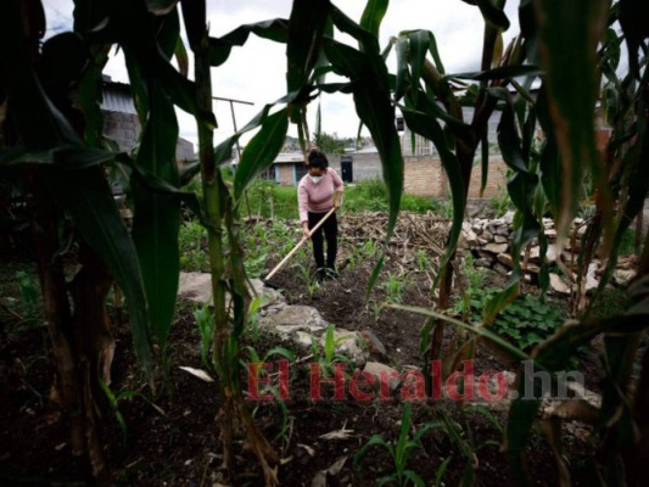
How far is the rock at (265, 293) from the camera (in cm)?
213.9
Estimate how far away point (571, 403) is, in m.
1.190
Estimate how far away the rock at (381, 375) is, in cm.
123.2
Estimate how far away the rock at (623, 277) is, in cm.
251.2
